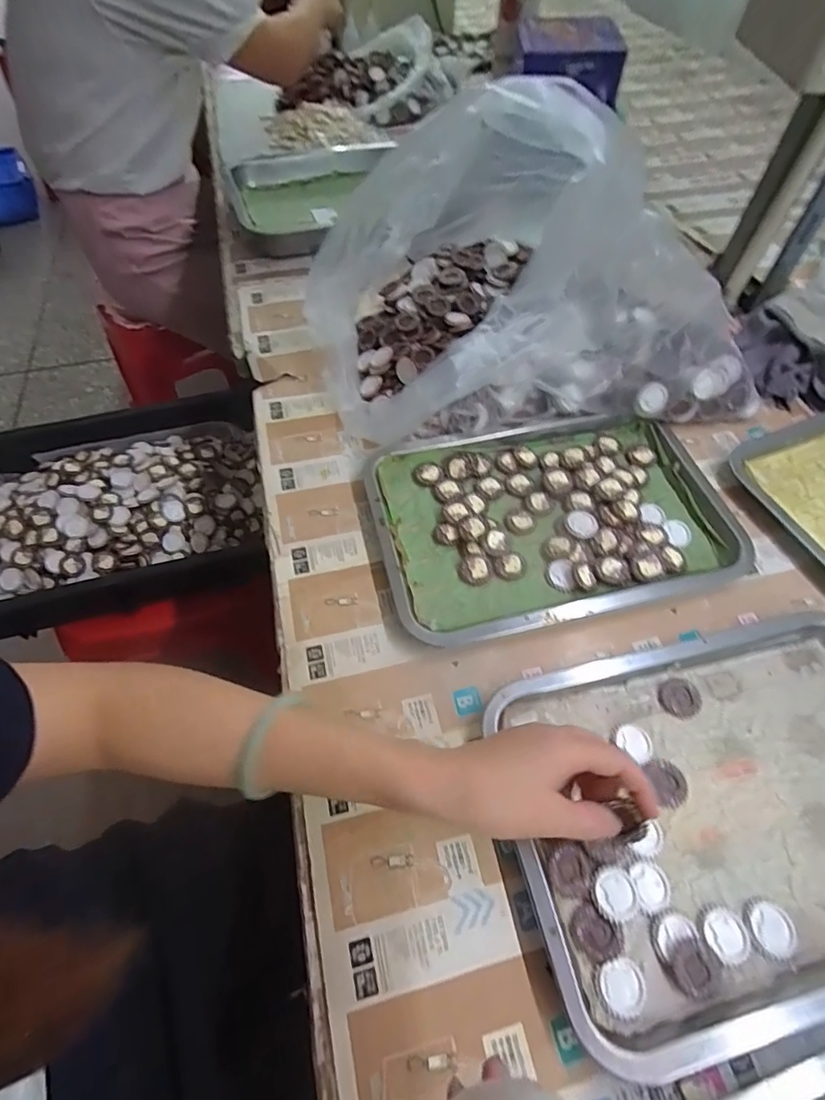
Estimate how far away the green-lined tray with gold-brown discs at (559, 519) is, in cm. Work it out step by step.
Endpoints: (391, 602), (741, 524)
Actual span ≈ 32.5 cm
Span in pixels = √((741 - 391)² + (602 - 524)²) = 359 px
Focal length ≈ 510 px
Depth = focal length × actual span / span in pixels = 510 × 32.5 / 359 = 46.2 cm
